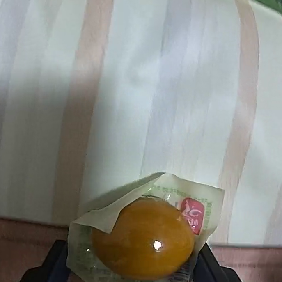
For a 1 inch opening, is the round amber-yellow snack at (143, 240) narrow enough? True or false?
Answer:
False.
For this image, determine the depth of the round amber-yellow snack at (143, 240). In inches, please.
Answer:
4
